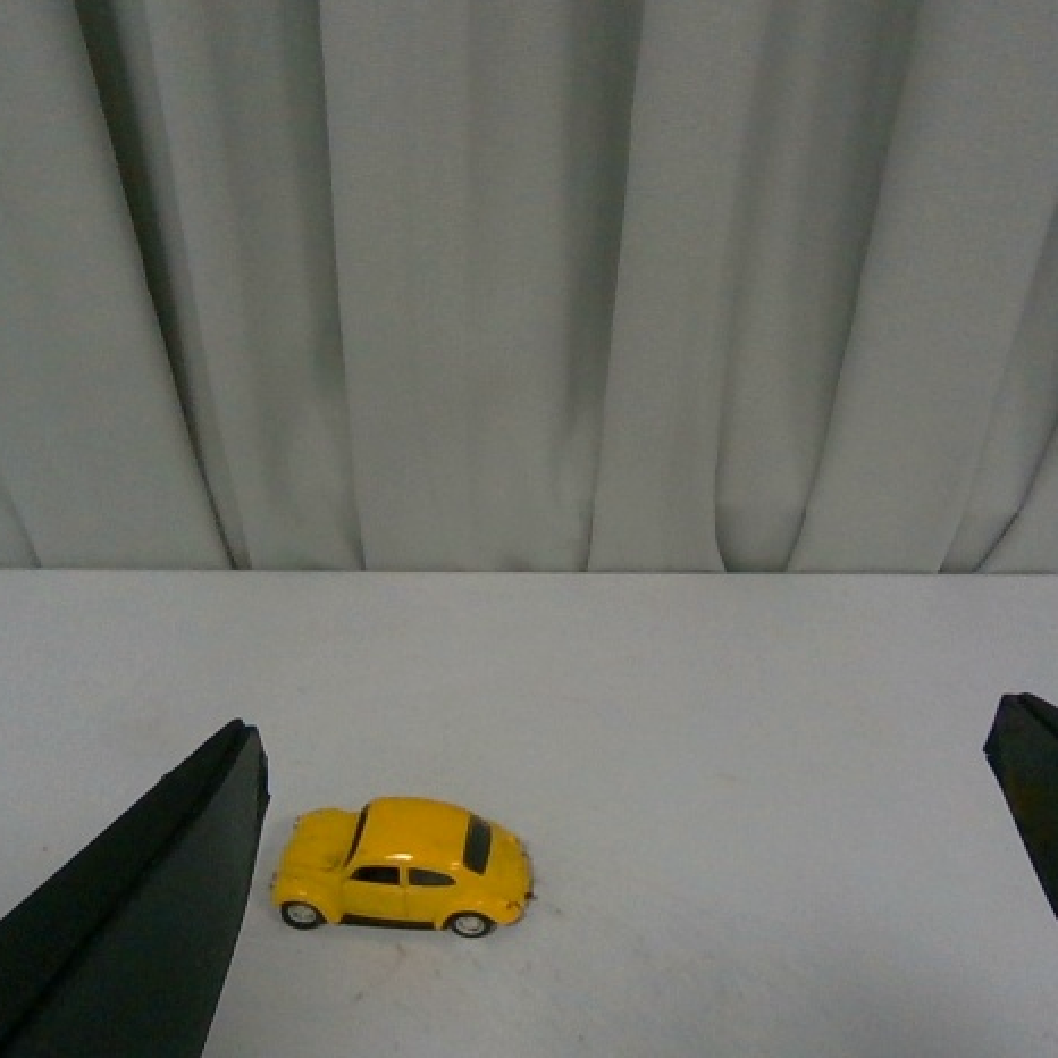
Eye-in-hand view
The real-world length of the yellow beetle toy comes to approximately one hundred three millimetres.
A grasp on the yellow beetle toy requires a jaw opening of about forty-nine millimetres.
